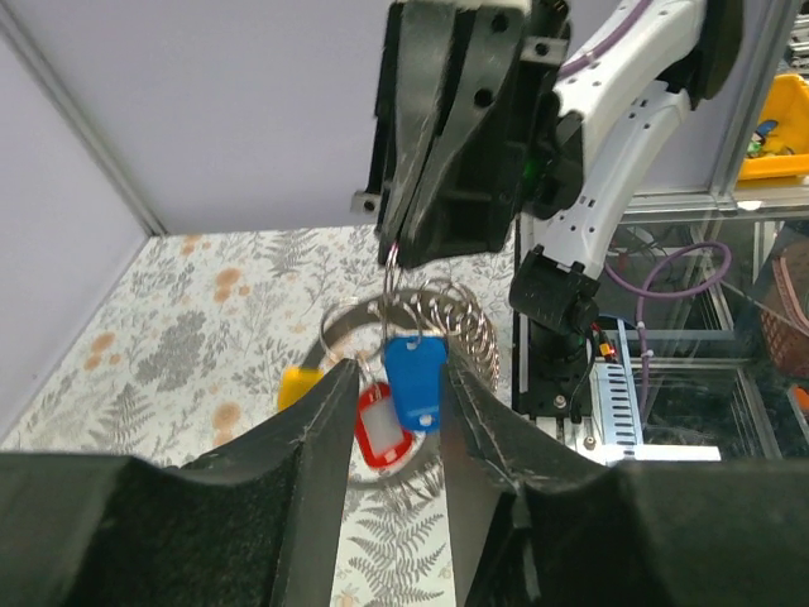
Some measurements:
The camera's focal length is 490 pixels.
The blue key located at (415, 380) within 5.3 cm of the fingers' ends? yes
